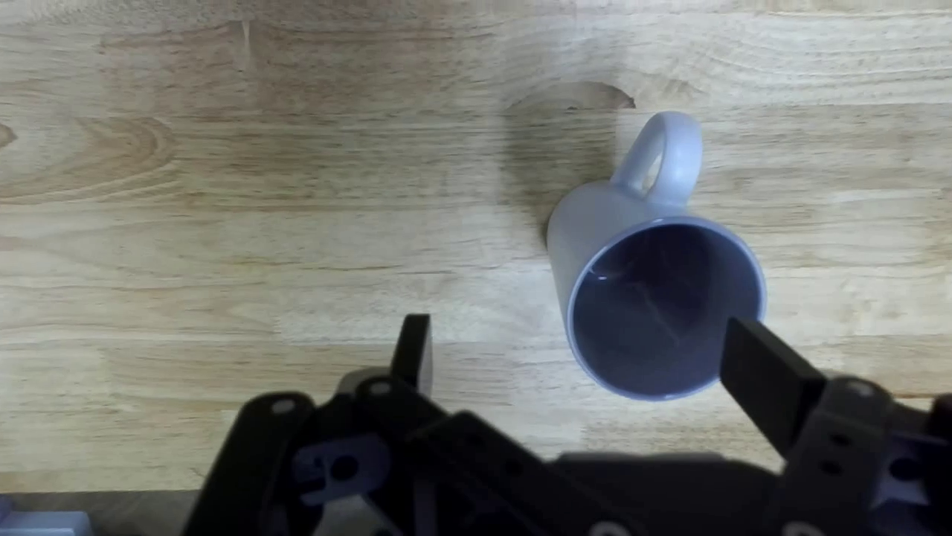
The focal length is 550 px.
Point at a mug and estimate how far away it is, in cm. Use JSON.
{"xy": [656, 272], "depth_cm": 33.2}
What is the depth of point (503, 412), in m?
0.397
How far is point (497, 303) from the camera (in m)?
0.368
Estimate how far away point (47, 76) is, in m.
0.318
